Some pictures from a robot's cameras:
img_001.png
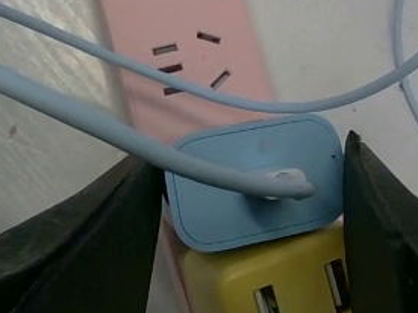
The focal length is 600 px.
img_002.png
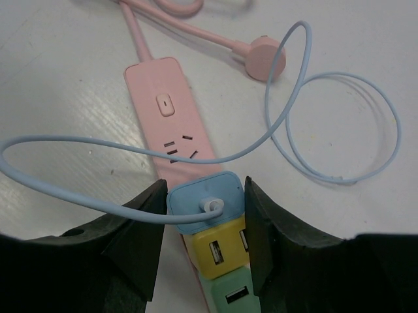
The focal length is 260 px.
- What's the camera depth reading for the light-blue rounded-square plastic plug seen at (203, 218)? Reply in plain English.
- Looking through the camera, the light-blue rounded-square plastic plug seen at (203, 218) is about 12.3 centimetres away.
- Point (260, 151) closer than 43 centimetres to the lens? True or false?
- true
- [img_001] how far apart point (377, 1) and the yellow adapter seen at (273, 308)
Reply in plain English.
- The distance from point (377, 1) to the yellow adapter seen at (273, 308) is 13.1 centimetres.
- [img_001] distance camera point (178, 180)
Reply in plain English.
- Point (178, 180) lies at roughly 13.5 centimetres from the camera.
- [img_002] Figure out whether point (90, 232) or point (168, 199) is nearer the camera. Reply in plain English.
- In the comparison between point (168, 199) and point (90, 232), the closer to the camera is point (90, 232).
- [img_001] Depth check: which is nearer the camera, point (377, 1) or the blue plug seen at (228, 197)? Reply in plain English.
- Of point (377, 1) and the blue plug seen at (228, 197), the shallower in depth is the blue plug seen at (228, 197).
